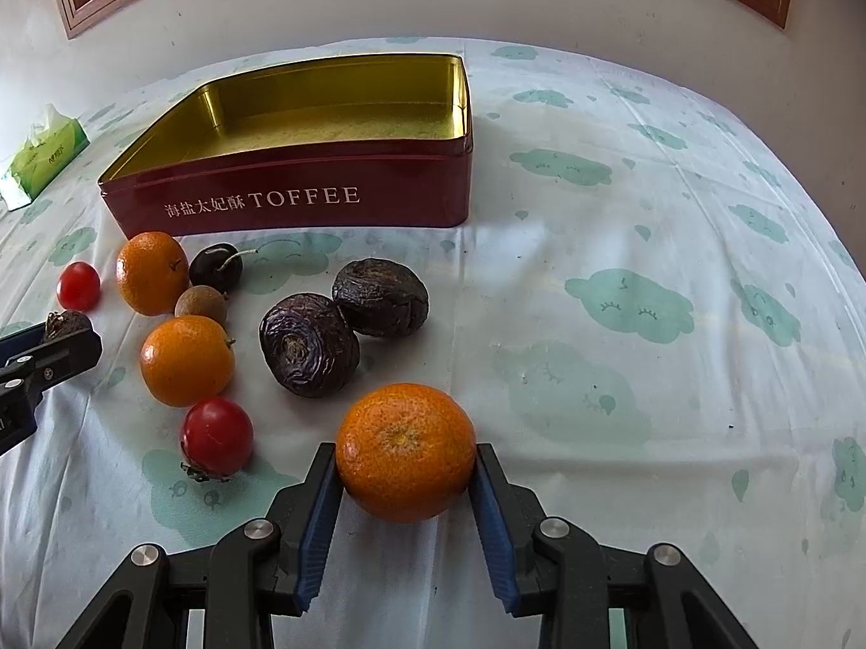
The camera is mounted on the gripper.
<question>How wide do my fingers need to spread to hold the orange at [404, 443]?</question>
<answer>39 millimeters</answer>
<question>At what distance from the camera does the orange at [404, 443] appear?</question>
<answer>101 millimeters</answer>
